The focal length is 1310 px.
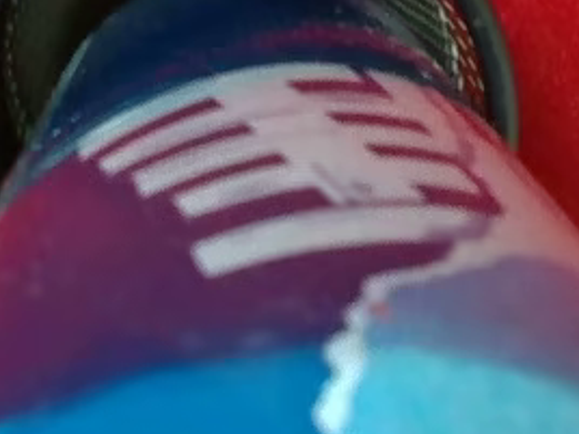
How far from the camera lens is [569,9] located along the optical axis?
0.979ft

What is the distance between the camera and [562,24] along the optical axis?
299 millimetres

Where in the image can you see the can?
(247, 383)

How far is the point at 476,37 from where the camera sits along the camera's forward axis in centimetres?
20.1

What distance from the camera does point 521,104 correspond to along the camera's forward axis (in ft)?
0.997

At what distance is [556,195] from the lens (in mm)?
311
